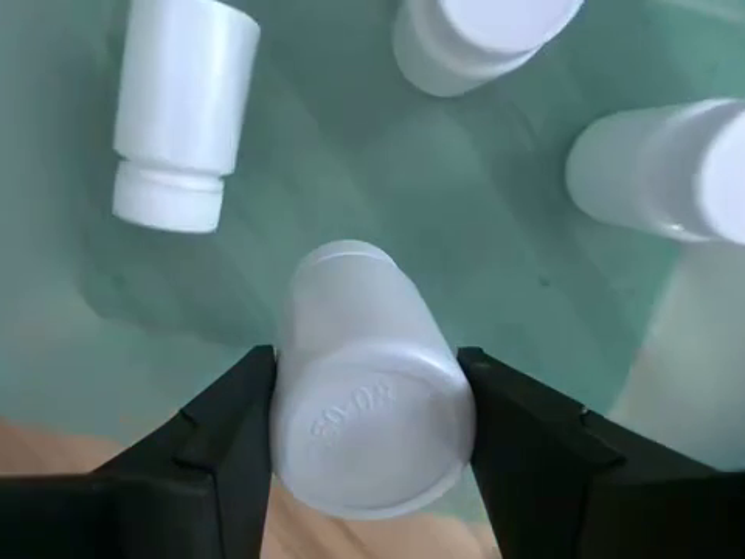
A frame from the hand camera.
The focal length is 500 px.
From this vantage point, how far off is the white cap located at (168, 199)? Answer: 15.2 cm.
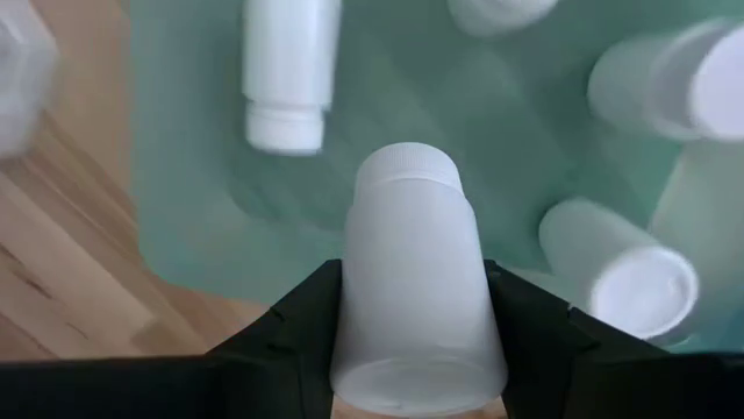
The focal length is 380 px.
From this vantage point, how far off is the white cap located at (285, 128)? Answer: 15.8 cm.
